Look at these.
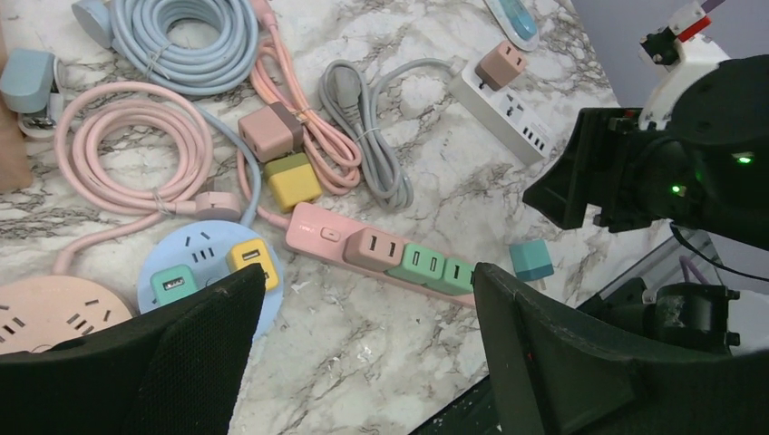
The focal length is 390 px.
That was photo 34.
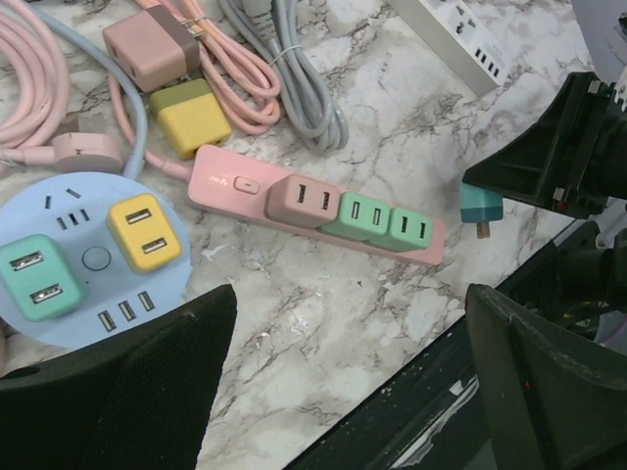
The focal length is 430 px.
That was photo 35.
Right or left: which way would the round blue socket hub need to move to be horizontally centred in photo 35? right
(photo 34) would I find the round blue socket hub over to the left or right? left
